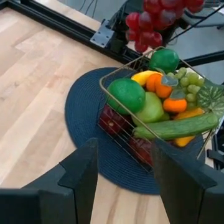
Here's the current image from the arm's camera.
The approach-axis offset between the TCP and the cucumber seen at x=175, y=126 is 0.239 metres.
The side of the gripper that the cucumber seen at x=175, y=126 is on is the right.
